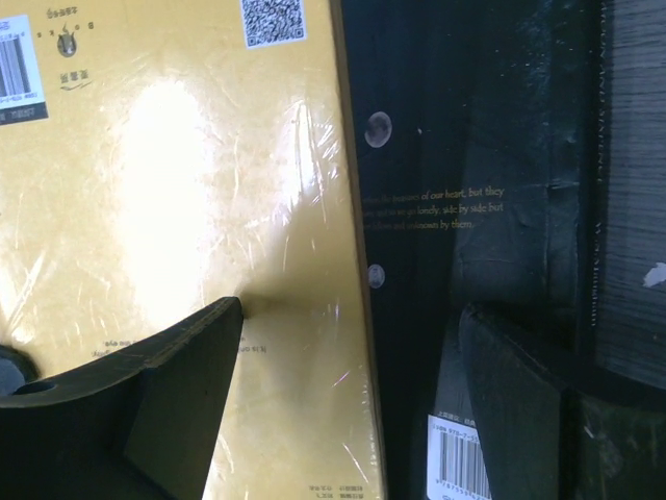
So how far away from us is the black book at (x=421, y=208) in this picture? -> 16.4 centimeters.
Where in the image do you see the yellow cover, and how far from the camera (in centimetres)? -> (x=160, y=188), 15.3 centimeters
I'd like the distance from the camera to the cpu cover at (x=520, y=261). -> No cpu cover in view, so I can't say.
